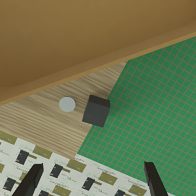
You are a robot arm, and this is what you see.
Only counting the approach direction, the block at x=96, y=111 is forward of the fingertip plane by 11.2 cm.
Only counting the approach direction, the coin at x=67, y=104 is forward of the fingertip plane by 13.5 cm.
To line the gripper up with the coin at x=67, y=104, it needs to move 4.1 cm to the left.
